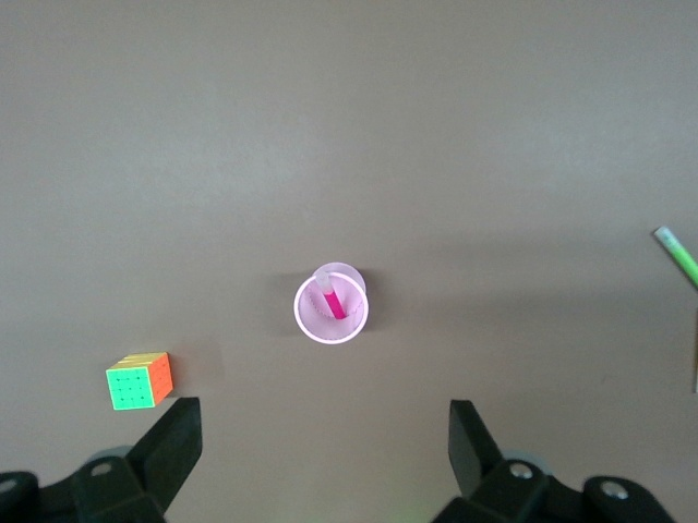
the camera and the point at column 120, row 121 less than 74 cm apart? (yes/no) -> Yes.
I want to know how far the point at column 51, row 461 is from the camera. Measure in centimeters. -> 66.5 cm.
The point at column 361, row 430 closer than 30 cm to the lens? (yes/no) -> No.
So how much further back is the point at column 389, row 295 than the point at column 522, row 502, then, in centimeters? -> 51.4 cm.
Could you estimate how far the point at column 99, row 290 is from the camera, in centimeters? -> 62.0 cm.
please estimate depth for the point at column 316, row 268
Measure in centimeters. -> 60.5 cm.
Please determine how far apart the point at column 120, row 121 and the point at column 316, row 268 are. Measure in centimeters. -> 34.0 cm.
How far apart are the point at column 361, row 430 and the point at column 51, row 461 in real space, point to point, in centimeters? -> 49.5 cm.
